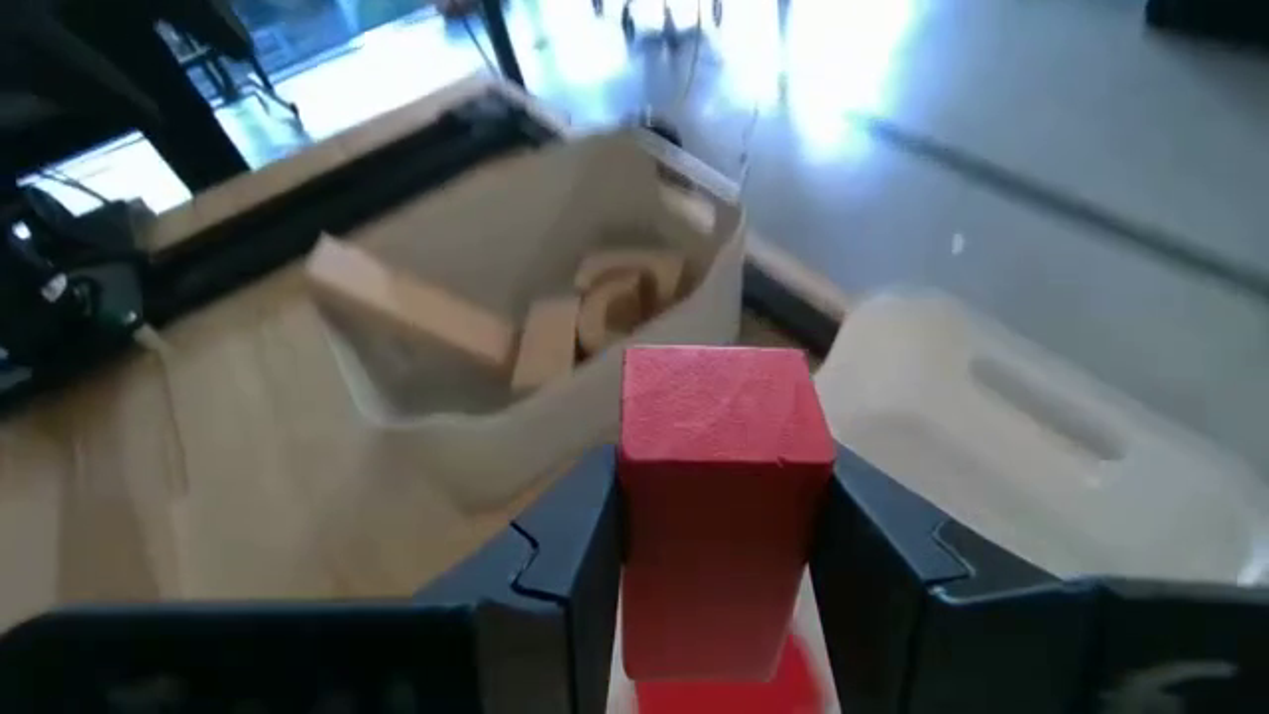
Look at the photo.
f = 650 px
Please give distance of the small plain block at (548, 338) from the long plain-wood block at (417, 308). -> 7.0cm
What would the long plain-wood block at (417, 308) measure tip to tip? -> 11.2cm, roughly.
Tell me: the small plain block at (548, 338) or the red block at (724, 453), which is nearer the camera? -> The red block is the nearer one.
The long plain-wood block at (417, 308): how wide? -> It measures about 3.1cm.
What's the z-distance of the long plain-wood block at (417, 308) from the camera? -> Somewhere near 33.7cm.
